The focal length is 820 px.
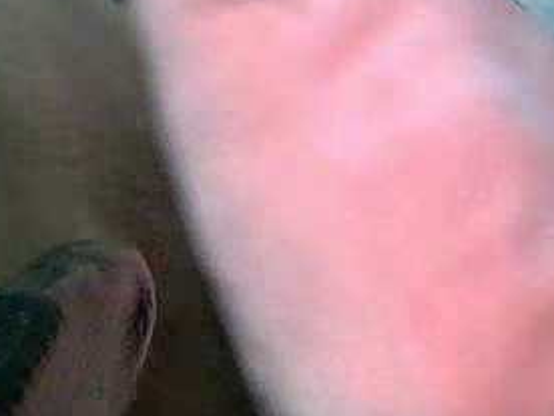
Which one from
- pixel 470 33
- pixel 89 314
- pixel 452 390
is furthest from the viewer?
pixel 470 33

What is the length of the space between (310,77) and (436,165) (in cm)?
4.0

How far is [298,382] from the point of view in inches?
6.53

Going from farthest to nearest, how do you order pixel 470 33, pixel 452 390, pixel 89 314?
pixel 470 33, pixel 452 390, pixel 89 314

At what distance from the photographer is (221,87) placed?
0.645 feet

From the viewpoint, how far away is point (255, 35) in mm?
193

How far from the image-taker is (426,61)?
173 millimetres

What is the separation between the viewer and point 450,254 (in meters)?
0.15

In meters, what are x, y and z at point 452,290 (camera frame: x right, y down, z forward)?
(0.031, 0.014, 0.144)

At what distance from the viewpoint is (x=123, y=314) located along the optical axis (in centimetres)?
10.3

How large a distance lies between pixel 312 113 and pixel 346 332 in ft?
0.16

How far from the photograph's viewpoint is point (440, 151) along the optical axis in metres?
0.16

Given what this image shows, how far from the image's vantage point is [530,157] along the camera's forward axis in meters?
0.15

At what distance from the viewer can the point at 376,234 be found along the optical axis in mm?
160

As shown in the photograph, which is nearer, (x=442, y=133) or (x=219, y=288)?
(x=442, y=133)

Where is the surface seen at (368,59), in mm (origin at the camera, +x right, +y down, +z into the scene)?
(20, -32, 178)

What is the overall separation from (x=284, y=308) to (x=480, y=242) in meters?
0.05

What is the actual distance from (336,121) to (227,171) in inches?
1.23

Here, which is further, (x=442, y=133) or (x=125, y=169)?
(x=125, y=169)

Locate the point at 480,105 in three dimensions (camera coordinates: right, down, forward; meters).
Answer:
(0.041, -0.021, 0.163)

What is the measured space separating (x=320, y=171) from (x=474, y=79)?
0.04 metres

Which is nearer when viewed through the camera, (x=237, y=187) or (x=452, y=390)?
(x=452, y=390)

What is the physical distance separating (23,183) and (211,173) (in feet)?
0.14
